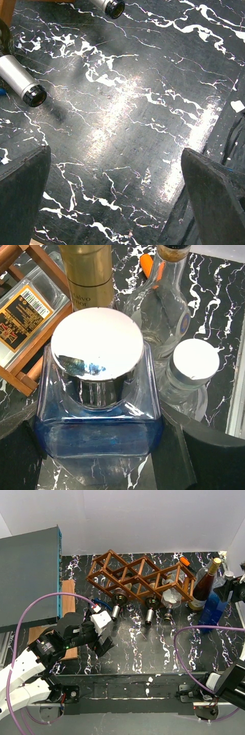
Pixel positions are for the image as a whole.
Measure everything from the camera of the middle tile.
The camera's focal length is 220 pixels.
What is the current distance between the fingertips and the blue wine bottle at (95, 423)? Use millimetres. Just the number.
53
